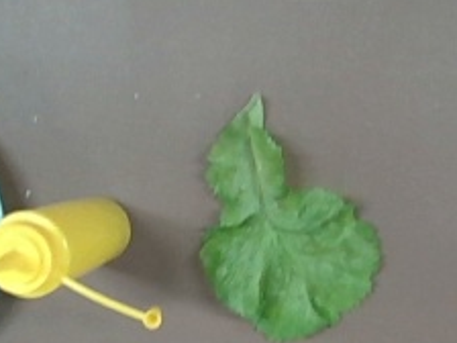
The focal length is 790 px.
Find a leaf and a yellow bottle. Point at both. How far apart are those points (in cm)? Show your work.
Leaf: at (290, 258), depth: about 56.0 cm
Yellow bottle: at (41, 248), depth: about 42.2 cm
Gap in the image plane: about 13.1 cm
Depth gap = 56.0 - 42.2 = 13.8 cm
Distance = sqrt(gap in the image plane^2 + depth gap^2) = sqrt(13.1^2 + 13.8^2) = 19.0 cm
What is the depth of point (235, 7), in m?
0.537
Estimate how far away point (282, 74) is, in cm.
54.5
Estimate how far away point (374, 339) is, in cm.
57.9
